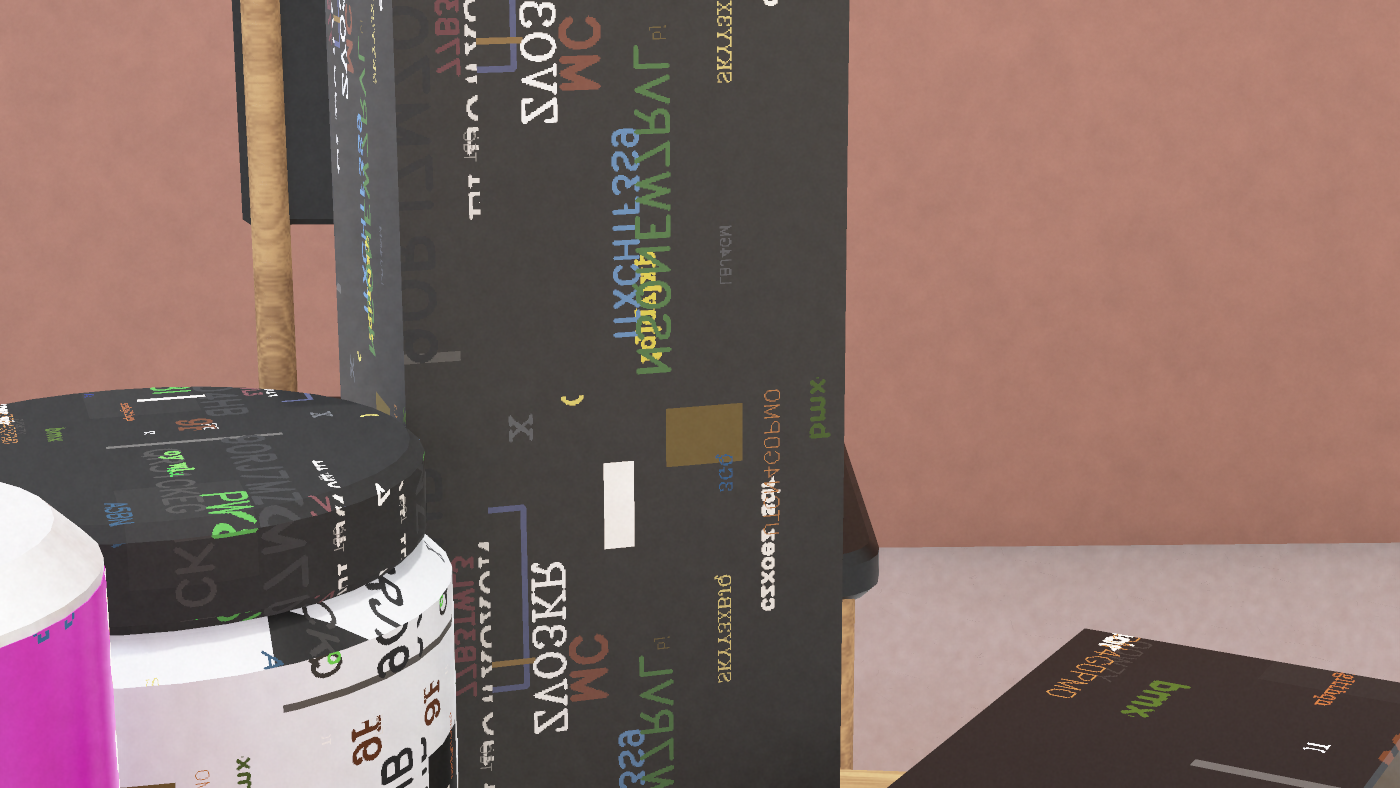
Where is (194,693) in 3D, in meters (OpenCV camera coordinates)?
(-0.065, 0.038, 0.294)

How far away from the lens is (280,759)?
302 millimetres

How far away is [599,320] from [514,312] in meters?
0.014

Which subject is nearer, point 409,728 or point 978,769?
point 409,728

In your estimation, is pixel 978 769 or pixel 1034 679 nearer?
pixel 978 769

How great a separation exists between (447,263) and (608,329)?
0.028 m

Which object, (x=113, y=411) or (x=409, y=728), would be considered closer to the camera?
(x=409, y=728)

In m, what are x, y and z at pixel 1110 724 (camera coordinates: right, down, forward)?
(0.069, 0.055, 0.385)

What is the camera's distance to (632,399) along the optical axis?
367 mm

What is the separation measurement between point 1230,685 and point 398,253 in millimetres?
164

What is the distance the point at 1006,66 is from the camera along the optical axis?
275.6cm

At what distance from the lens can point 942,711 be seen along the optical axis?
234.6 cm

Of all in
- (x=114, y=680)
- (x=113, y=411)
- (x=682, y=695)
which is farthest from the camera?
(x=682, y=695)

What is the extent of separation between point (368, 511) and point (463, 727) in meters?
0.071

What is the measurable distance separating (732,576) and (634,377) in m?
0.039

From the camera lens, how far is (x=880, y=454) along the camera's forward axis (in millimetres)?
2864

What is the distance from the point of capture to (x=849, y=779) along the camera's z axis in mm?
486

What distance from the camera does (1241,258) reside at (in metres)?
2.817

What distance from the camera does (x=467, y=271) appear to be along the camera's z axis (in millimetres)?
354

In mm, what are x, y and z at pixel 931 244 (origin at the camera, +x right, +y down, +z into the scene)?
(282, -182, 2804)

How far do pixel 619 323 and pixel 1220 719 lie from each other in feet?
0.400

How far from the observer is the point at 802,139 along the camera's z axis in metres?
0.366

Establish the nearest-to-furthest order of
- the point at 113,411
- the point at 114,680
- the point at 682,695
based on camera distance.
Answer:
the point at 114,680, the point at 113,411, the point at 682,695
